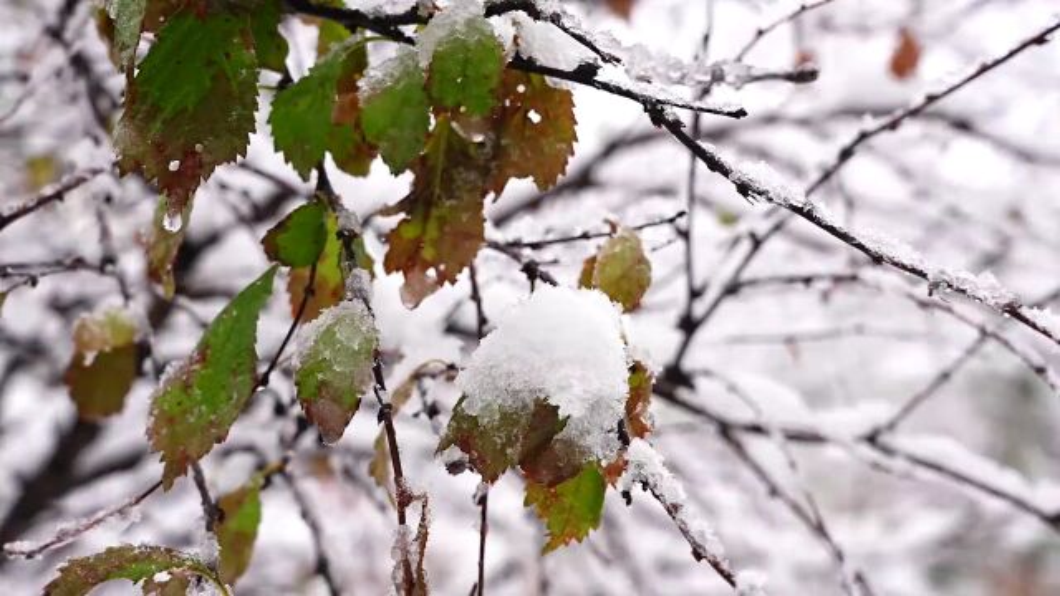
[INFO] the brown leaf located at x=534, y=131 depth: 26.6 cm
[INFO] the dried leaf located at x=335, y=366 z-depth: 23.6 cm
[INFO] Distance (the spot at x=257, y=9, the serrated leaf located at x=209, y=384): 7.1 cm
[INFO] the spot at x=452, y=194 depth estimate: 26.0 cm
[INFO] the serrated leaf located at x=209, y=384 range from camera: 25.2 cm
[INFO] camera range to the spot at x=128, y=37: 22.8 cm
